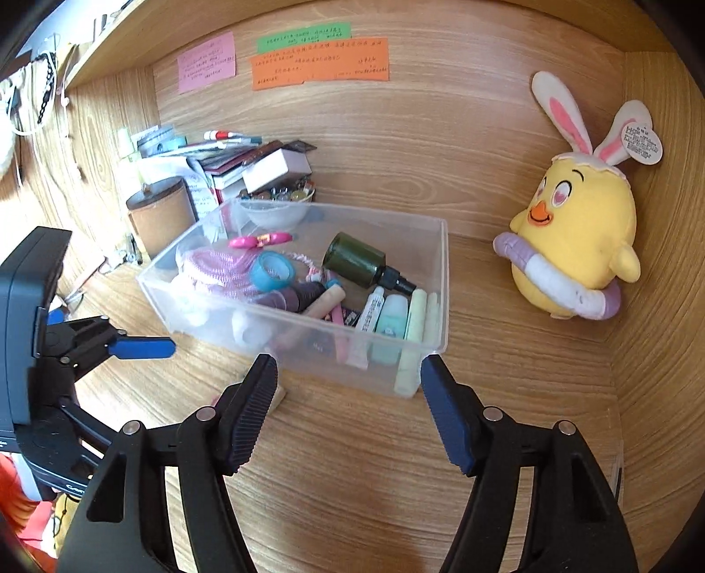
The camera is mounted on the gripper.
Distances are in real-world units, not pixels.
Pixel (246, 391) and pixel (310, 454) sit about 0.11 m from each other.
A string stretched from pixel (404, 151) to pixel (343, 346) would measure 0.28 m.
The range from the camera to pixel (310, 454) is 0.16 m.
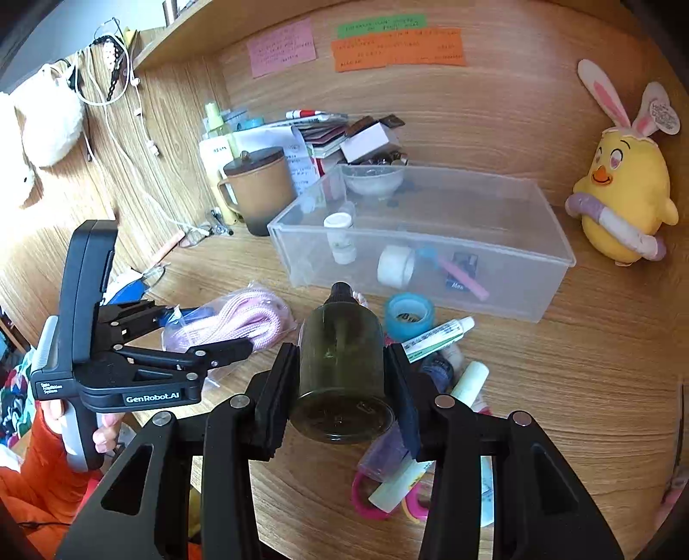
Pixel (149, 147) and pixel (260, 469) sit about 0.48 m from each other.
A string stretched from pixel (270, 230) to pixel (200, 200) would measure 0.34 m.
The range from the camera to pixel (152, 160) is 0.34 m.
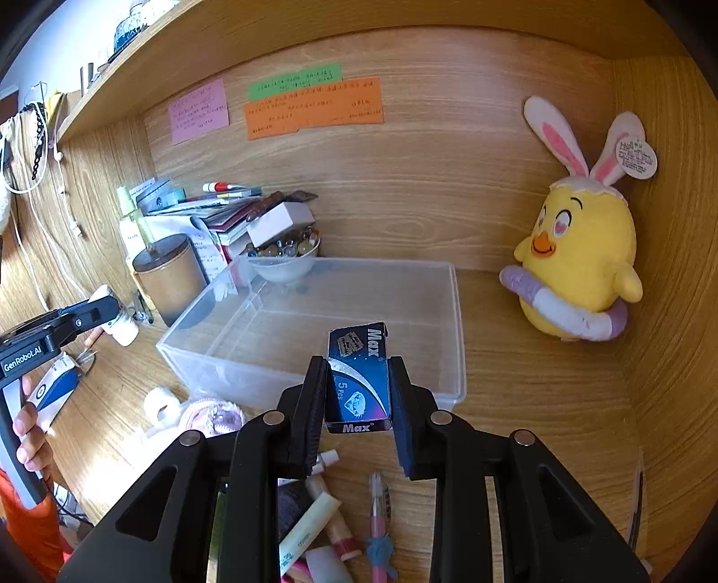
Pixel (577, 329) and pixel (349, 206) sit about 0.33 m from each other.
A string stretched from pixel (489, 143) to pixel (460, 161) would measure 0.05 m.
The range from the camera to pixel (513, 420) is 0.20 m.
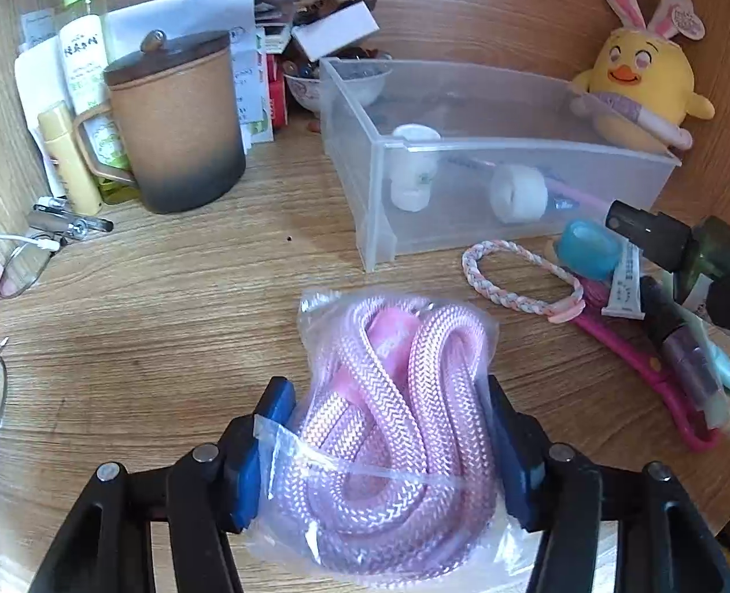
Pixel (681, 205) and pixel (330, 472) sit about 0.45 m from each other.
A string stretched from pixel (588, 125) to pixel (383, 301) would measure 0.31 m.
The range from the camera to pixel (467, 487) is 0.08 m.
